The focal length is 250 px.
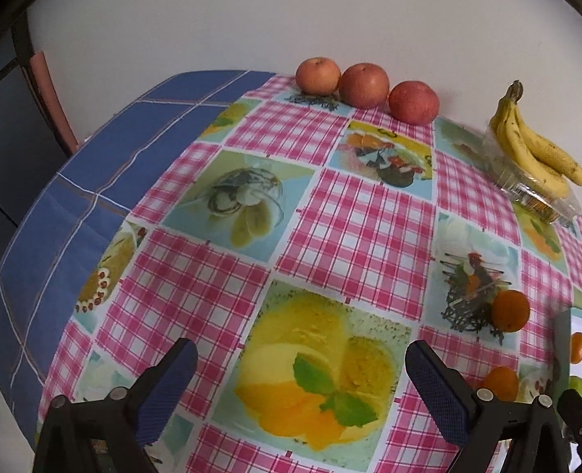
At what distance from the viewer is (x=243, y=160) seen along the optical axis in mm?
267

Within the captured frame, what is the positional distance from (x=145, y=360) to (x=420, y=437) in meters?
0.22

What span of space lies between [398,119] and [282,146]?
0.645 feet

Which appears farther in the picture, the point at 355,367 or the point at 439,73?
the point at 439,73

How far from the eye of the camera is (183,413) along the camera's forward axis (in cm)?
13.3

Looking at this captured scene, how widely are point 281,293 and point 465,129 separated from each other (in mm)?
433

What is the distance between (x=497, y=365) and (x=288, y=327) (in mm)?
192

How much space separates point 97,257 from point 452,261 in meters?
0.35

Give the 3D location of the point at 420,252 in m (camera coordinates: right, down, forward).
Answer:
(0.116, 0.012, 0.203)

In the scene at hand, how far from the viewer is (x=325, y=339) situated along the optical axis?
16.5 centimetres

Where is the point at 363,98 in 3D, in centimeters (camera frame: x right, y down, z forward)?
(10.4, -20.8, 32.1)

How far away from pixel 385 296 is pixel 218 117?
0.32m

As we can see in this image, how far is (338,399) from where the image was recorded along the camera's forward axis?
0.463ft

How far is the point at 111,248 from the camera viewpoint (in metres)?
0.21

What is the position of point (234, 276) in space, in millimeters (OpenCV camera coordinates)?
(-44, 31, 192)

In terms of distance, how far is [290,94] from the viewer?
0.36 meters

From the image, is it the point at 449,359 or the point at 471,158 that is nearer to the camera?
the point at 449,359

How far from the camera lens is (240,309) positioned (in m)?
0.18

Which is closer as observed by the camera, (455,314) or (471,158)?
(455,314)

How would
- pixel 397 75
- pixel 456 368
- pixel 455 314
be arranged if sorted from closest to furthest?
1. pixel 456 368
2. pixel 455 314
3. pixel 397 75

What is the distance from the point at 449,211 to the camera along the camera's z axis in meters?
0.23

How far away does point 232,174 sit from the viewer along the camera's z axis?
0.837 ft

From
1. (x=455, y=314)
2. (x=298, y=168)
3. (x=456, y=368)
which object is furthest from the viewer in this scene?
(x=298, y=168)
